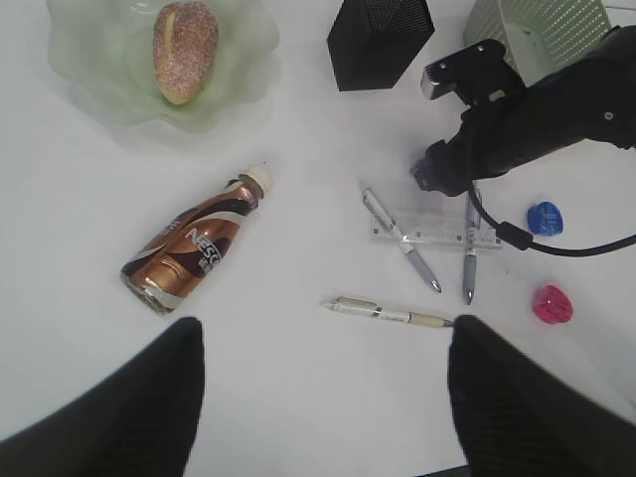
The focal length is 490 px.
Am I, at my fingertips, closer than 0.2 metres to the ruler at (437, 238)? (Y/N) N
